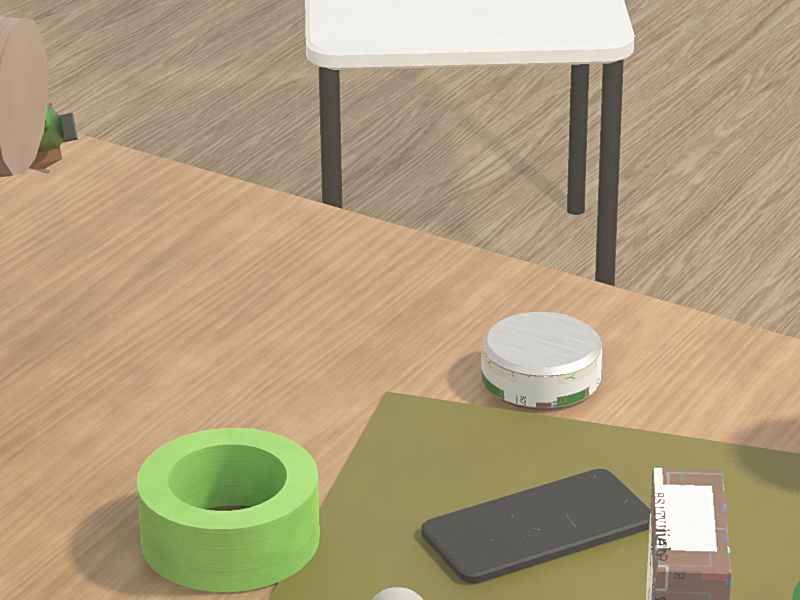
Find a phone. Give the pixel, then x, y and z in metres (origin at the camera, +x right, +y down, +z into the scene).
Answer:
(536, 525), at (0.088, 0.145, 1.599)

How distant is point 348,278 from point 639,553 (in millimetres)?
412

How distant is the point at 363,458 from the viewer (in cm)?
168.3

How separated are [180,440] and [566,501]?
255mm

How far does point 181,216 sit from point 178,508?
487 millimetres

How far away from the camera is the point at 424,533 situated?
62.83 inches

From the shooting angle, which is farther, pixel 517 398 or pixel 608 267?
pixel 608 267

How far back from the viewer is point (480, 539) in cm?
158.6

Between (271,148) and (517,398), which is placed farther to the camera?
(271,148)

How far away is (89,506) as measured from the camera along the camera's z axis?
1.639 m

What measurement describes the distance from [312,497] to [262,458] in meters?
0.060

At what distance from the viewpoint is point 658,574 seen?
125.1cm

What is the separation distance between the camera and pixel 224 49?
173.14 inches

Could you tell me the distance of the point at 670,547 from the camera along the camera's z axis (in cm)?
126.7

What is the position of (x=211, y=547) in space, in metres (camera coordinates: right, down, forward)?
(-0.117, 0.153, 1.536)

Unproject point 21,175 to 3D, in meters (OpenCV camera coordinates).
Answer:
(-0.314, -0.103, 2.057)

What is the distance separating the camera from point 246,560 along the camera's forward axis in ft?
5.062

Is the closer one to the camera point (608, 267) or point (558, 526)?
point (558, 526)
